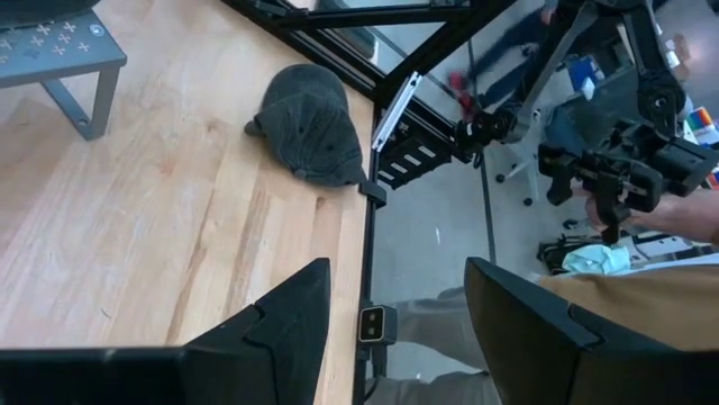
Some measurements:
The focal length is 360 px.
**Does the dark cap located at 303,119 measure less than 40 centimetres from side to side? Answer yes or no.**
yes

